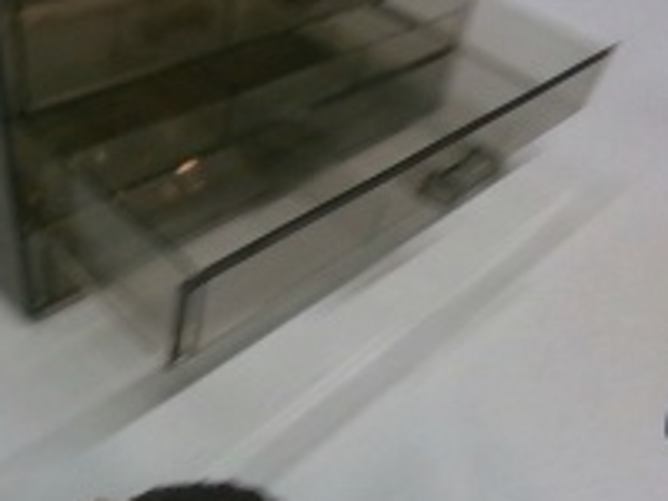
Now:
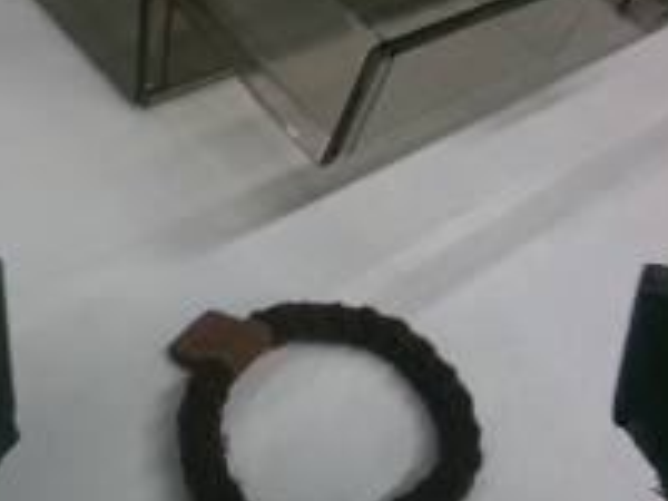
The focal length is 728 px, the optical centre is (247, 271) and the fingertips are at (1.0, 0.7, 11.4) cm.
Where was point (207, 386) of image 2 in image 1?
out of view
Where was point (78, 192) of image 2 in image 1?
out of view
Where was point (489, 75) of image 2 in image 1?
[312, 267]
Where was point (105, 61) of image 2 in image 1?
[3, 283]
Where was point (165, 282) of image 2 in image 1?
[56, 479]
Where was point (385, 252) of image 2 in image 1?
[251, 424]
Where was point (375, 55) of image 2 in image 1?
[183, 290]
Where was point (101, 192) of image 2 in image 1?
out of view
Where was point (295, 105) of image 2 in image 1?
[140, 321]
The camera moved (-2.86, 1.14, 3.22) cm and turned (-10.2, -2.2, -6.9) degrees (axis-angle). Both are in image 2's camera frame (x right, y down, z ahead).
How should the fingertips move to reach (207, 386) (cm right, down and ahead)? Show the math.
Match in image 1: out of view, so can't triangulate
Depth ≈ 14.9 cm
Right of the camera = (x − centre x) × depth ÷ focal length = (207 − 247) × 14.9 ÷ 728 = -0.8 cm
Down from the camera = (y − centre y) × depth ÷ focal length = (386 − 271) × 14.9 ÷ 728 = 2.4 cm
From the fingertips = (right, down, depth) − fingertips = (-0.8, 2.4, 14.9) − (1.0, 0.7, 11.4) = (-1.8, 1.7, 3.5) cm
If I closed now, would that point be between the fingertips? no
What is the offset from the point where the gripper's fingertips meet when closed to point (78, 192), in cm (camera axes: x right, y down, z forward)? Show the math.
Match in image 1: out of view, so can't triangulate
Depth ≈ 18.0 cm
Right of the camera = (x − centre x) × depth ÷ focal length = (78 − 247) × 18.0 ÷ 728 = -4.2 cm
Down from the camera = (y − centre y) × depth ÷ focal length = (192 − 271) × 18.0 ÷ 728 = -2.0 cm
From the fingertips = (right, down, depth) − fingertips = (-4.2, -2.0, 18.0) − (1.0, 0.7, 11.4) = (-5.2, -2.7, 6.6) cm
If I closed now, would that point be between the fingertips? no
